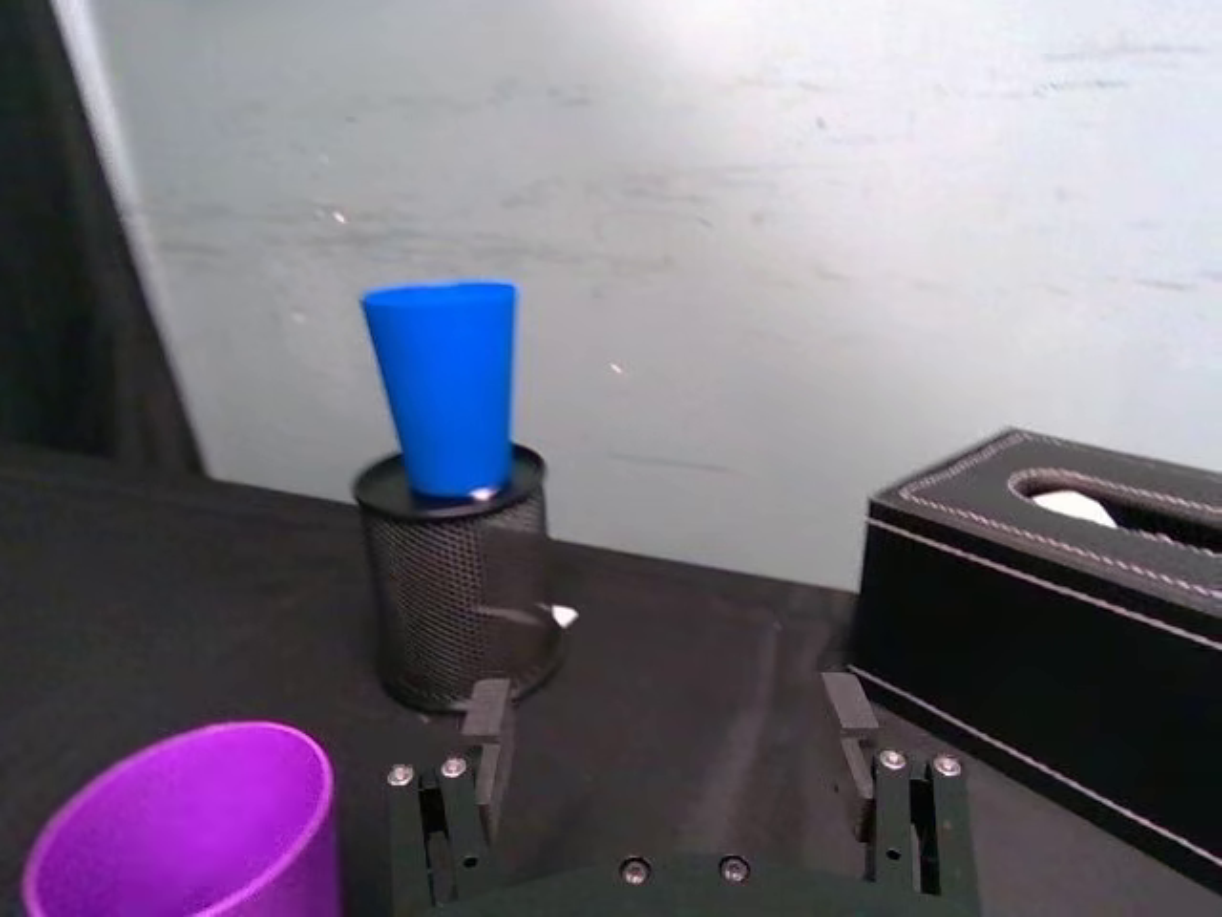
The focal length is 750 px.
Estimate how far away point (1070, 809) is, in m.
0.270
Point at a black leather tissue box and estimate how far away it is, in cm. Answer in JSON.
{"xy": [1045, 639], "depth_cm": 25.9}
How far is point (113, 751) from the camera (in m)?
0.313
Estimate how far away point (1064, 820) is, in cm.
26.6
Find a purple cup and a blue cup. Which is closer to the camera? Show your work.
Purple cup: at (210, 822), depth ≈ 20.7 cm
Blue cup: at (443, 335), depth ≈ 28.5 cm
Compare the depths: 20.7 < 28.5
Closer to the camera: purple cup
